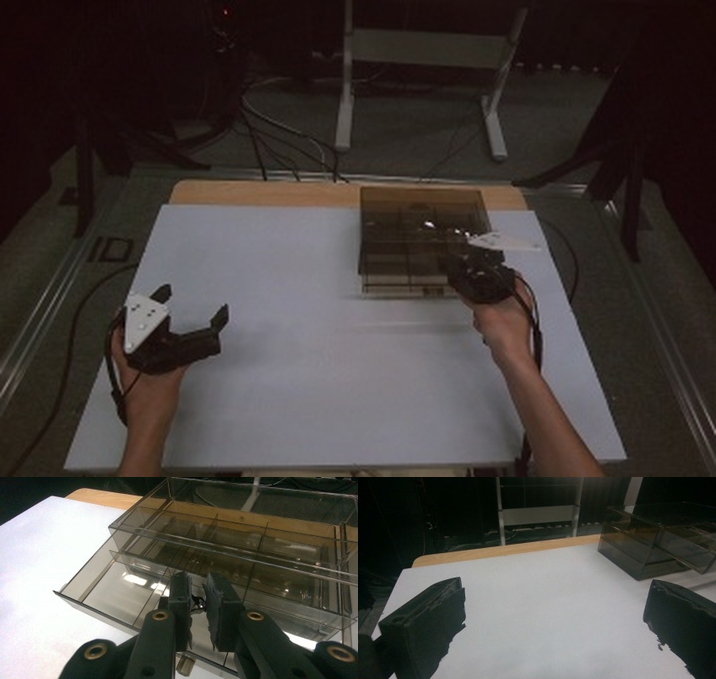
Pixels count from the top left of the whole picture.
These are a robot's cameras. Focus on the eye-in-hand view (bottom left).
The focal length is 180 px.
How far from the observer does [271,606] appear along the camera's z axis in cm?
16.9

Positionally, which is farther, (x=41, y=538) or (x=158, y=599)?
(x=41, y=538)

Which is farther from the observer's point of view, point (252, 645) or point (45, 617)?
point (45, 617)

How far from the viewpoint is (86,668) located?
5.1 centimetres

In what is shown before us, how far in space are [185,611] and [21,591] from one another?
33.0 centimetres

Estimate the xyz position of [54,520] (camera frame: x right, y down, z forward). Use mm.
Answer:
(-289, -134, 422)

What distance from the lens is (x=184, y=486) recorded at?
0.857ft

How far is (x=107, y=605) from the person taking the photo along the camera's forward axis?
10.02 inches

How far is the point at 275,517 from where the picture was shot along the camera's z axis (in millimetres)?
226

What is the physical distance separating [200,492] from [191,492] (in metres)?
0.01

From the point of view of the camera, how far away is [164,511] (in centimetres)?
27.0

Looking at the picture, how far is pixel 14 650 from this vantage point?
0.23m

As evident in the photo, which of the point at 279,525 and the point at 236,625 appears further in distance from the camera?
the point at 279,525

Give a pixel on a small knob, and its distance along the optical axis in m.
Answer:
(183, 664), 0.119 m

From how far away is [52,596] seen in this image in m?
0.28

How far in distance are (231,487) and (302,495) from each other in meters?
0.08

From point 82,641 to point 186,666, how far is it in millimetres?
164

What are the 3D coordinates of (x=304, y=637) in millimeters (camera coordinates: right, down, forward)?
(125, 59, 181)
